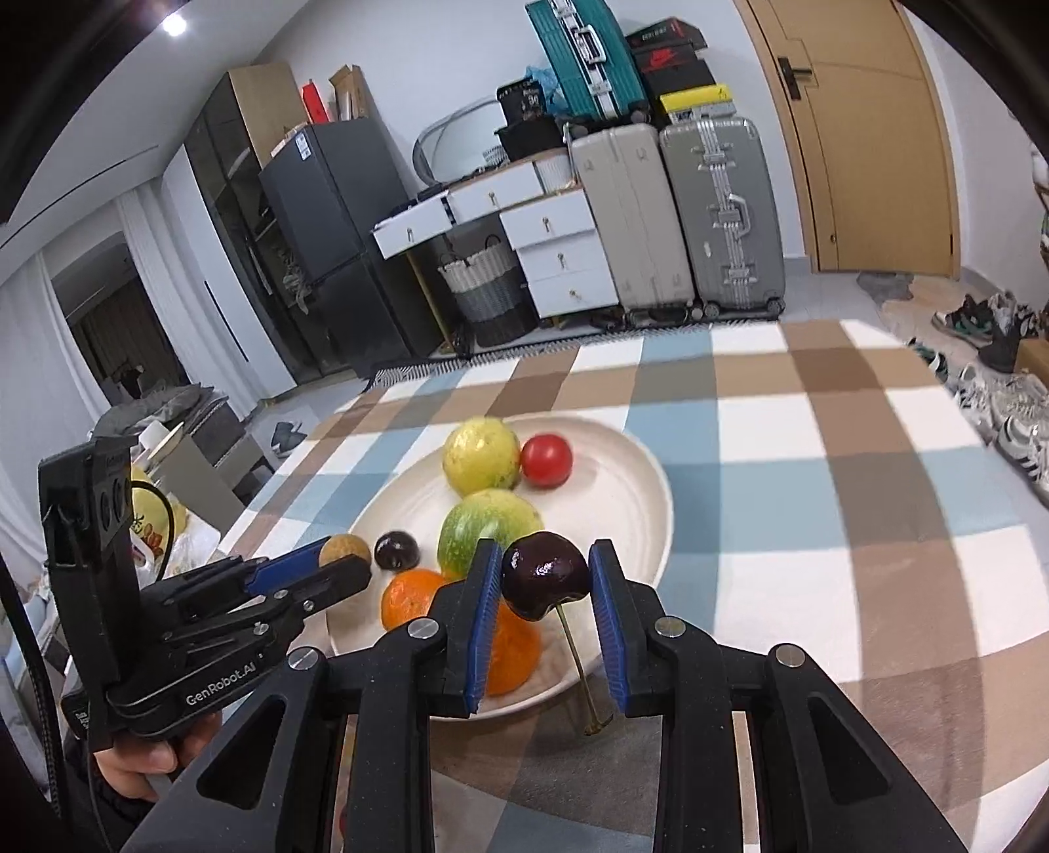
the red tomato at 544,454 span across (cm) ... 3
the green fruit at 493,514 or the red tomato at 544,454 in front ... green fruit
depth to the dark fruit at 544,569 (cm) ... 12
